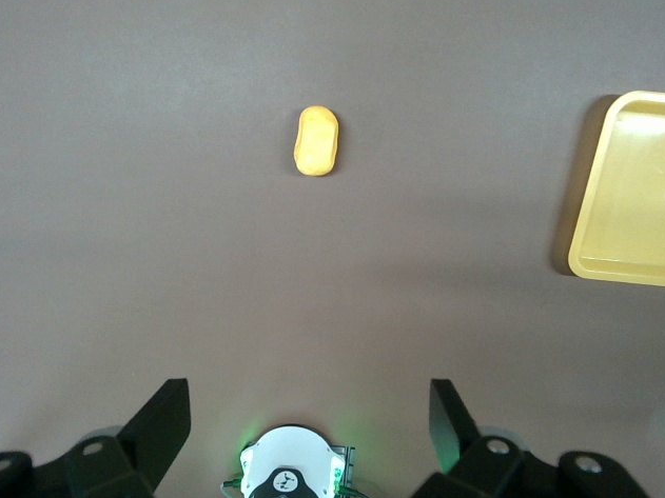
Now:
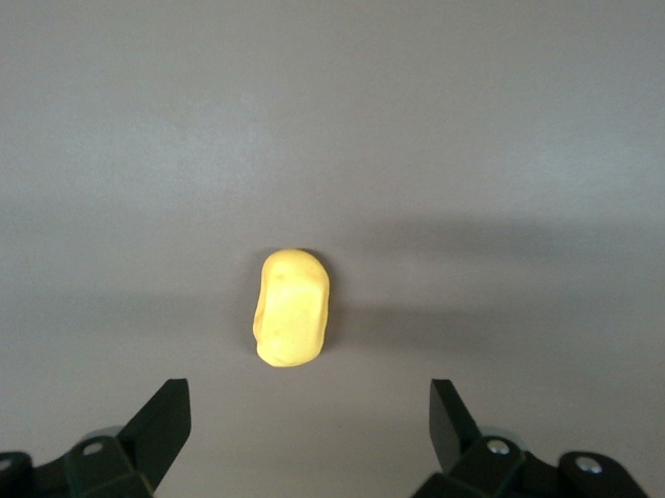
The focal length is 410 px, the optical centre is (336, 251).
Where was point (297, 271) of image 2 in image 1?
[321, 115]
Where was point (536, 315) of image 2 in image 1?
[458, 152]
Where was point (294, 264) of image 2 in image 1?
[319, 112]
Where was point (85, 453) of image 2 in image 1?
on the gripper
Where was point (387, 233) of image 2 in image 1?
[371, 99]
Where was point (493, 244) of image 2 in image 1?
[434, 108]
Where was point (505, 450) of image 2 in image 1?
on the gripper
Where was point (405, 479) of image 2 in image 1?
[378, 250]
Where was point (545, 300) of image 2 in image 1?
[463, 143]
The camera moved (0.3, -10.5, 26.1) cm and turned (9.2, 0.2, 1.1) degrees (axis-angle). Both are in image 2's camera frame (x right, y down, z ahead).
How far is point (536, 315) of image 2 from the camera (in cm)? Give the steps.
Match in image 1: (458, 152)
Lens distortion: small
Corrected for the turn = (458, 152) rotated by (-9.2, -0.2, -1.1) degrees = (452, 217)
Disparity in y = 217 − 315 = -98 px
Pixels from centre = 217 − 251 = -34 px
Depth = (focal length × move down − pixels from centre × move ahead) / disparity = (410 × (-10.5) − (-34) × 26.1) / (-98) = (-4305 − (-887.4)) / (-98) = -3417.6 / (-98) = 34.9 cm
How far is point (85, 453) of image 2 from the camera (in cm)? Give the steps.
Match in image 1: it moves with the camera, so can't triangulate
Depth ≈ 10.2 cm
